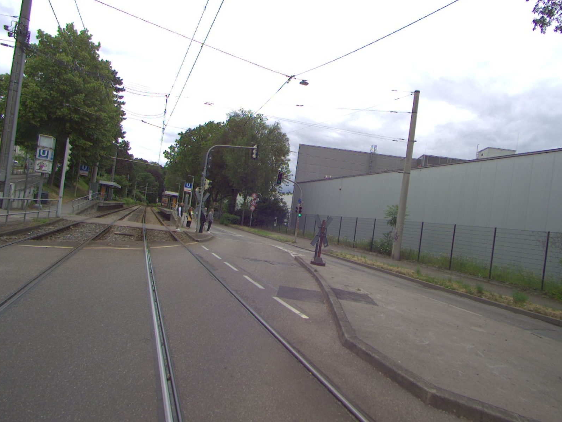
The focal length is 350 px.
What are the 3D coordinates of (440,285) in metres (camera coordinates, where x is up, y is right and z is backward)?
(-2.95, 6.64, -13.98)

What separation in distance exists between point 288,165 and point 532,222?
149 ft

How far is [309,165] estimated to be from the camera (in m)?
50.1

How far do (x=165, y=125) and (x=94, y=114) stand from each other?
14.8 m

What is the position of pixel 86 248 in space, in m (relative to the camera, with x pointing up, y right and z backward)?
(-1.02, -5.43, -10.02)

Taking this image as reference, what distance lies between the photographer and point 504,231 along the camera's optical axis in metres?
19.7

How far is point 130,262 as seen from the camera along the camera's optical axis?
28.5 feet

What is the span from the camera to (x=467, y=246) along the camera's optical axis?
21917 millimetres

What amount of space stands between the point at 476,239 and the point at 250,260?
15864mm

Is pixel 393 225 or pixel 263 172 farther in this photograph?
pixel 263 172

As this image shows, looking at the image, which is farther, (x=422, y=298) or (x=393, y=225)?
(x=393, y=225)

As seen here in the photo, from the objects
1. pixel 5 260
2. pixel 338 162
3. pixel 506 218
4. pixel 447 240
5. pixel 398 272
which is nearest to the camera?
pixel 5 260

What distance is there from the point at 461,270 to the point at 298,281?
1315 centimetres

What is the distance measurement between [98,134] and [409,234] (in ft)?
91.2

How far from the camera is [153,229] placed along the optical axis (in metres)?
21.0

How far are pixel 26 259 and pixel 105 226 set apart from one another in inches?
506

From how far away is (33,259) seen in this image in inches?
296

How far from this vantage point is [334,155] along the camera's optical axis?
49708 mm

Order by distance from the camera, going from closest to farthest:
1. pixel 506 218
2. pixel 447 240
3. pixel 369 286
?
pixel 369 286, pixel 506 218, pixel 447 240

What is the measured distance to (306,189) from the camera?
46529mm

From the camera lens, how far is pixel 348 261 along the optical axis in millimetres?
20222

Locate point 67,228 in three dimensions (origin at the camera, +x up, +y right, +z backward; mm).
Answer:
(-778, -9583, -16165)

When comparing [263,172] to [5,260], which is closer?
[5,260]
